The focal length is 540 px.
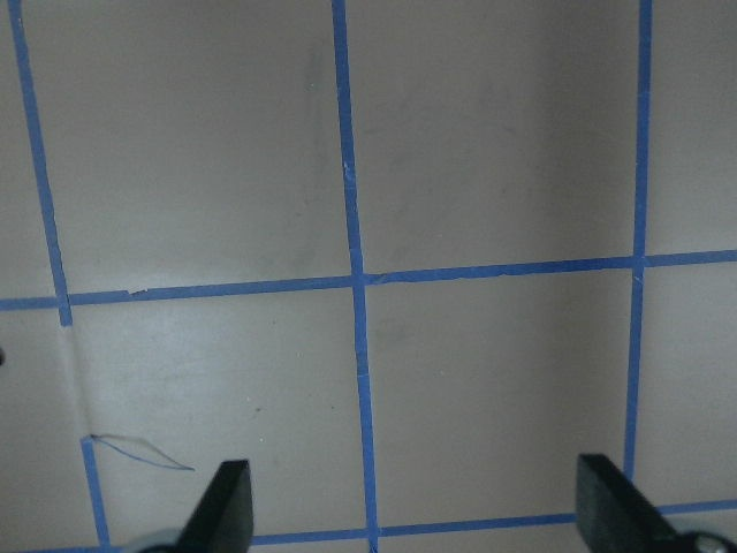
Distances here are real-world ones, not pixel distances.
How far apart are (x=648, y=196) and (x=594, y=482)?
0.373 m

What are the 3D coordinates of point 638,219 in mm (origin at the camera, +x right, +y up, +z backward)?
(222, 47, -445)

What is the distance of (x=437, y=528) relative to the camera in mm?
495

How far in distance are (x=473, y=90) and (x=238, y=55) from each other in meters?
0.184

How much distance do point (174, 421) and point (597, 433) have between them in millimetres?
375

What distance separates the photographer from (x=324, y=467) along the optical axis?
48.0 centimetres

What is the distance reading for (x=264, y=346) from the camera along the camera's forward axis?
457 millimetres

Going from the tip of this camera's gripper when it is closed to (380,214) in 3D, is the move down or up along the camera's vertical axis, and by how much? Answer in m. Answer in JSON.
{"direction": "up", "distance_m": 0.108}

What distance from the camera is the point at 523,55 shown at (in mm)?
416

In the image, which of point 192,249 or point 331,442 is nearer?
point 192,249

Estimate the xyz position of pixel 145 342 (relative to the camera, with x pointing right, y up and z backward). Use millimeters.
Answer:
(-190, -56, -453)

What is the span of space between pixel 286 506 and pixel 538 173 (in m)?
0.365

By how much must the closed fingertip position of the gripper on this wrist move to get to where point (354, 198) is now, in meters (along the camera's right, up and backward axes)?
(-0.025, 0.121, -0.274)

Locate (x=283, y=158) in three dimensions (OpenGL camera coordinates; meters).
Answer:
(-0.069, 0.094, -0.427)

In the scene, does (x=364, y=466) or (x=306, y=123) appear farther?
(x=364, y=466)

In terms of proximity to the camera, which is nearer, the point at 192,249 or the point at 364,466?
the point at 192,249

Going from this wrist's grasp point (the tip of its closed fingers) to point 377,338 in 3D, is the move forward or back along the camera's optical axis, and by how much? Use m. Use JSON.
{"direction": "forward", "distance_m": 0.298}

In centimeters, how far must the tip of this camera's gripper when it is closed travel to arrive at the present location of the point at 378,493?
35.5

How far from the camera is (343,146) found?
0.426 metres

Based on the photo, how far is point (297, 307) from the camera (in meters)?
0.451

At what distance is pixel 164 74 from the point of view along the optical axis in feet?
1.350

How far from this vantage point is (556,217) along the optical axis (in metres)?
0.442

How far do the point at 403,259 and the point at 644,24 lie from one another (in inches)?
10.29

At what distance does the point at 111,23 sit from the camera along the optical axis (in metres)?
0.403

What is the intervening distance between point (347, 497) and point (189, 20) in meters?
0.419
